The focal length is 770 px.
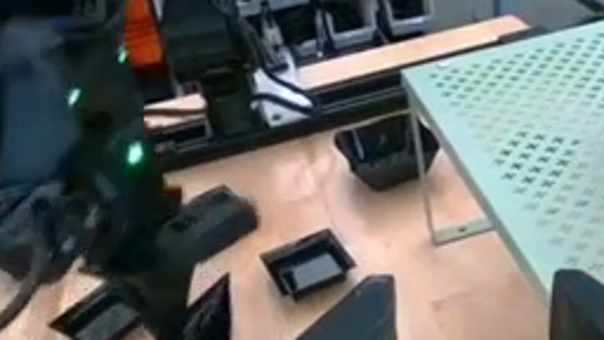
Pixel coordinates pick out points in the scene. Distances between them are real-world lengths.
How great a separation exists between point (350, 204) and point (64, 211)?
0.314 metres

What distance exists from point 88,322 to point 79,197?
215 millimetres

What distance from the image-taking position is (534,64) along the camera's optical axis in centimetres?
51.2

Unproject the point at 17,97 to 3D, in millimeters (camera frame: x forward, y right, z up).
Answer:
(393, -138, 36)

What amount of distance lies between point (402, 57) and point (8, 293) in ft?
1.634

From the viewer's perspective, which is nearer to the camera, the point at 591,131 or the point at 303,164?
the point at 591,131

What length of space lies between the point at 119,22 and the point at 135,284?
159 mm

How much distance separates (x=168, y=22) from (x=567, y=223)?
47.5cm

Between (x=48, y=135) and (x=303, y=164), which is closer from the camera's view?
(x=48, y=135)

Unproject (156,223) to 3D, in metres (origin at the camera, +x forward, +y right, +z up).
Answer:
(0.464, -0.084, -0.031)

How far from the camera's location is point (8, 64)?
0.390 meters

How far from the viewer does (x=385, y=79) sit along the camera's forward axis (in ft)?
2.785

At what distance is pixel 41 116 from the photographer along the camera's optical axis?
39.5 centimetres

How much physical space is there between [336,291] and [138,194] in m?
0.195

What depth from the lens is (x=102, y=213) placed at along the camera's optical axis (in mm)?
439

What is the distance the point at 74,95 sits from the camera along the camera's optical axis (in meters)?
0.399

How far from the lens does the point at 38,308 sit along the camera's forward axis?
25.84 inches

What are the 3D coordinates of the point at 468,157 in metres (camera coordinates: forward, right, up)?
(0.431, 0.097, 0.008)

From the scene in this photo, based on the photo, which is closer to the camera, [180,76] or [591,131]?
[591,131]

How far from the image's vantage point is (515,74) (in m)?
0.504

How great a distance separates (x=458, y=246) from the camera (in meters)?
0.603
